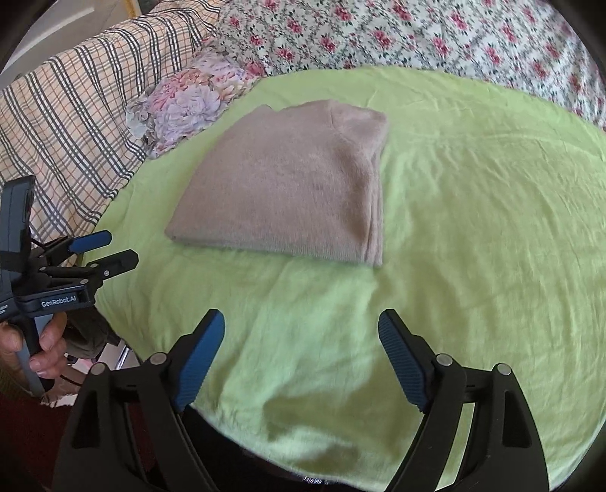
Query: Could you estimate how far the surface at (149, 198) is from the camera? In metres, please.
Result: The surface at (149, 198) sits about 0.352 m away.
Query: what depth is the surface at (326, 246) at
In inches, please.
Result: About 7.0 in from the camera.
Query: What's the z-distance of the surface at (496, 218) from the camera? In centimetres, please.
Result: I'd say 16.5 cm.
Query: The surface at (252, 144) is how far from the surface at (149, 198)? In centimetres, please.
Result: Just about 24.0 cm.
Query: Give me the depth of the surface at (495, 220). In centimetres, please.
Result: 16.5 cm, roughly.
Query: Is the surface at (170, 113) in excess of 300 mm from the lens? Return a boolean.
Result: true
